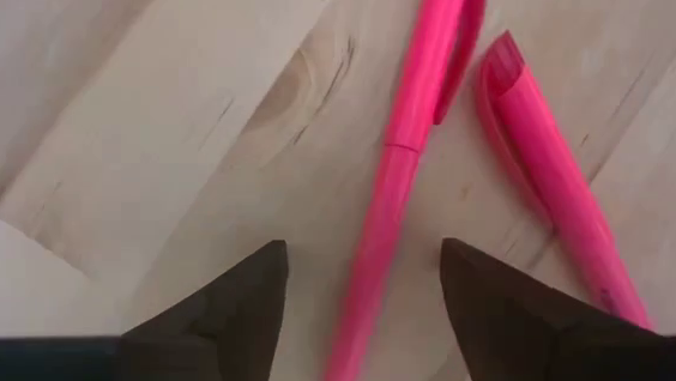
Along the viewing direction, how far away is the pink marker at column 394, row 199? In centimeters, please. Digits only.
10.7
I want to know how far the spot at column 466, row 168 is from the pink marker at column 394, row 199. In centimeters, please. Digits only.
2.4
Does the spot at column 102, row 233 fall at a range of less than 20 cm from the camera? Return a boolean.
true
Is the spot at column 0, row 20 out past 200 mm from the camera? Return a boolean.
false
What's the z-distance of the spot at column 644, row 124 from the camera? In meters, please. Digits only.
0.115
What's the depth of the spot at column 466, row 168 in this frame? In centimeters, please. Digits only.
11.3
